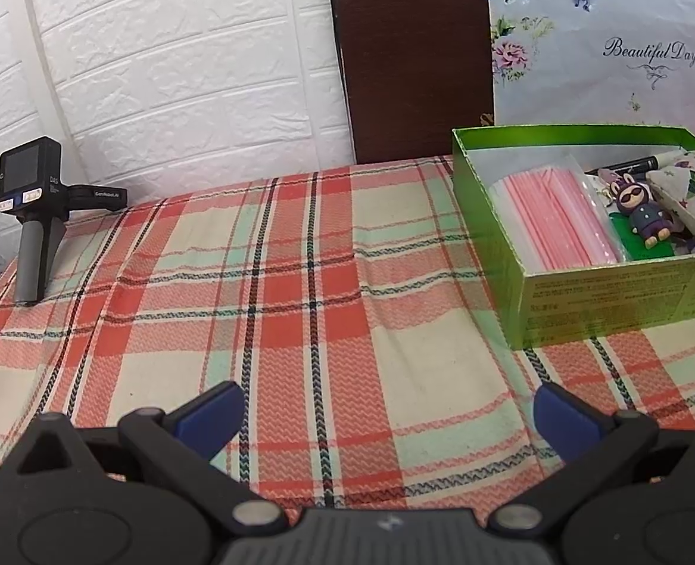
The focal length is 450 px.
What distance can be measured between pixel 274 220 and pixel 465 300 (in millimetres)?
218

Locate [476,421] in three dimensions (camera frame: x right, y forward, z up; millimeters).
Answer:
(73, 241, -81)

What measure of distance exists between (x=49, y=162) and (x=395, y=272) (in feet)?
1.288

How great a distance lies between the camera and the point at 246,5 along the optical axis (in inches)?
16.21

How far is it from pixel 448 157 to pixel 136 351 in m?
0.392

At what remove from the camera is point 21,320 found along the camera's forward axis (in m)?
0.379

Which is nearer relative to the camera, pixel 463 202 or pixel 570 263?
pixel 570 263

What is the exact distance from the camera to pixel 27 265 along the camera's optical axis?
0.395 m

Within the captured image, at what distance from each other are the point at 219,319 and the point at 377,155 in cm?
28.9

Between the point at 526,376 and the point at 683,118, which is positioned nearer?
the point at 526,376

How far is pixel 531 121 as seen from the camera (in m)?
0.487

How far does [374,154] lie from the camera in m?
0.520

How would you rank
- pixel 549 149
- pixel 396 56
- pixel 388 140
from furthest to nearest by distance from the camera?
1. pixel 388 140
2. pixel 396 56
3. pixel 549 149

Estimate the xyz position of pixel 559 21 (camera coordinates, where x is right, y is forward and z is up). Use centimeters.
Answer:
(23.7, 40.5, 30.3)

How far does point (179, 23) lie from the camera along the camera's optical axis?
41.6 cm

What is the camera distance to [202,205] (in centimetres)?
49.3

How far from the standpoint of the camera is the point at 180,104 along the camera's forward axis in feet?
1.569

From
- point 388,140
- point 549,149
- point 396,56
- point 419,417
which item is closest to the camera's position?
point 419,417

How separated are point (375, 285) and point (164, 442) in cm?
27.6

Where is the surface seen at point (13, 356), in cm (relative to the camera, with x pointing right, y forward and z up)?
(-33.4, 34.6, -7.2)

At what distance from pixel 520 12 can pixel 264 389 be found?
1.496 ft

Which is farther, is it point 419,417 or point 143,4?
point 143,4

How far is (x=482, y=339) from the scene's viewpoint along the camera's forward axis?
287 mm
